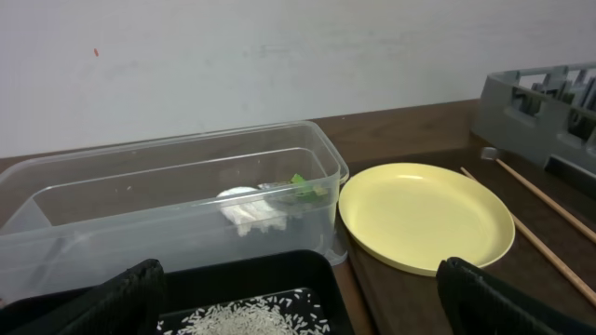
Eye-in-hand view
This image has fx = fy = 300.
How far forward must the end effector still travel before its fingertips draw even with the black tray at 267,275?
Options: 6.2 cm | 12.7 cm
12.7 cm
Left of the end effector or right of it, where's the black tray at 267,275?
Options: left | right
left
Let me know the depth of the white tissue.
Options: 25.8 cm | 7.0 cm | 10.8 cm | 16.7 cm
25.8 cm
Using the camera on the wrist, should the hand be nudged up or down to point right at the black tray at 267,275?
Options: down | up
down
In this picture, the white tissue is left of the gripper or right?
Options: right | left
left
